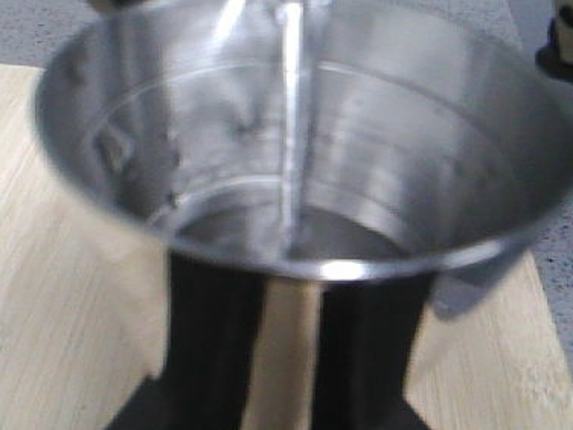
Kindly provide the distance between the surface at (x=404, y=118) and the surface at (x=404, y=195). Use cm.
1.3 cm

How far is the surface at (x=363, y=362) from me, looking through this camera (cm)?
6.7 cm

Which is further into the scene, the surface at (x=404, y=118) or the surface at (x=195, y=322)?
the surface at (x=404, y=118)

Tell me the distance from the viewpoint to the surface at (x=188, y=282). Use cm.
6.3 cm

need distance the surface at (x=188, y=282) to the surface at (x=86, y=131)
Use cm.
3.8 cm

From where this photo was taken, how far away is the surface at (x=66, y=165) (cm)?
8.6 cm

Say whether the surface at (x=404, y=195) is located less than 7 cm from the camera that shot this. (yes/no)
no

